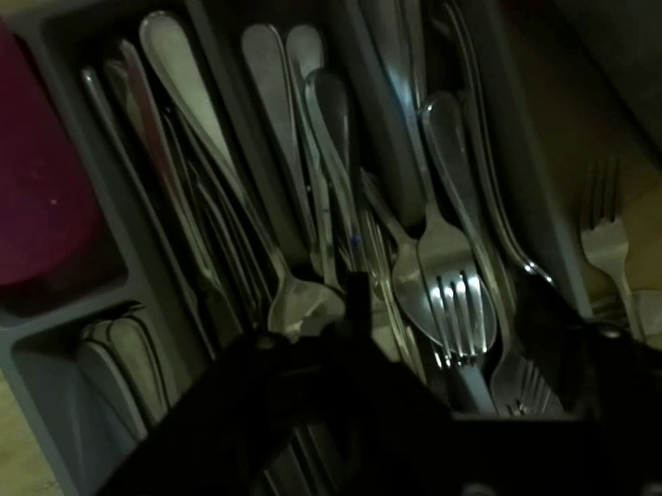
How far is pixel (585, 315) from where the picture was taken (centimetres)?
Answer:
23.6 centimetres
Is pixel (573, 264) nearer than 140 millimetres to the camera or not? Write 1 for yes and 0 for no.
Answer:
0
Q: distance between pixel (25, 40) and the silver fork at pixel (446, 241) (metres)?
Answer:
0.198 metres
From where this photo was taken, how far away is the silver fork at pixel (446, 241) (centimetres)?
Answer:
24.7 centimetres
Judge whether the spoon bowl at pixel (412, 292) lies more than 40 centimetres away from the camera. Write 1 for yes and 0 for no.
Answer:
0
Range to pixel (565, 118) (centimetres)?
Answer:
26.2 centimetres
